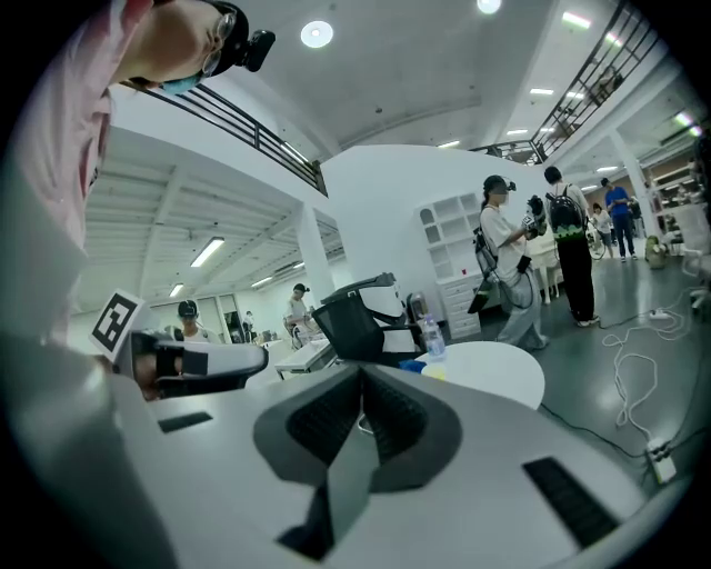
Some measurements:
Range to the table near (494, 368)? -> Approximately 0.42 m.
Range to the spot at pixel (448, 143)? -> Approximately 5.18 m.
Range to the spot at pixel (440, 371)? -> Approximately 0.42 m.
Range to the spot at pixel (346, 348)? -> Approximately 1.01 m.
